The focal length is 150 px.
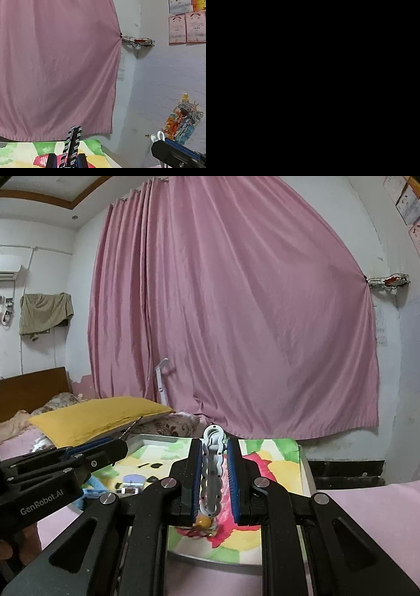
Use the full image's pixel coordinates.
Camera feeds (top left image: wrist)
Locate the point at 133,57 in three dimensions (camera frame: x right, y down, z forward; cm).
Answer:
(33.0, -28.3, 159.9)

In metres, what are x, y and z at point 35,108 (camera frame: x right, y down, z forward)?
(-0.544, 0.188, 1.154)

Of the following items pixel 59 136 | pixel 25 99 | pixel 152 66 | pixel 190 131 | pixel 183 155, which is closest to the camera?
pixel 183 155

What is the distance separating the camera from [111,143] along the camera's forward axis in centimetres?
156.6

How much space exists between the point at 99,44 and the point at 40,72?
1.843 feet

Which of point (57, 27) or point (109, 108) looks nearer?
point (57, 27)

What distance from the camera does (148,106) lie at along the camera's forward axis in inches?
54.33

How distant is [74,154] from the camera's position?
0.370 ft

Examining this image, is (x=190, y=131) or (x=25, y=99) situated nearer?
(x=190, y=131)

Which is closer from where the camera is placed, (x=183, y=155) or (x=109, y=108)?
(x=183, y=155)

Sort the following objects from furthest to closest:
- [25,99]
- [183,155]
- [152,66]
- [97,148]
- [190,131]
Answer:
[152,66]
[25,99]
[190,131]
[97,148]
[183,155]

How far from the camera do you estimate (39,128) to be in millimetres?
1195

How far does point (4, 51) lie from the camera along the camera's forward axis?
3.324 feet

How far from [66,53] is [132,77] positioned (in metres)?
0.726

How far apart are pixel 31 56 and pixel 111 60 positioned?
0.717 metres

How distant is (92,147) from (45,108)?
929 millimetres

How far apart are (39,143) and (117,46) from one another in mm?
1299

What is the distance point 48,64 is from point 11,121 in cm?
56.5

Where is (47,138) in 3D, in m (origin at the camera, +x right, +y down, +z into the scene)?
(-0.481, 0.471, 1.221)

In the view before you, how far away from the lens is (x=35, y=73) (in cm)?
112.2

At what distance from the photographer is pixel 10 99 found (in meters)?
1.067

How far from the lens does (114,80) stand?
1476 millimetres

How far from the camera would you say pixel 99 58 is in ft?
4.496
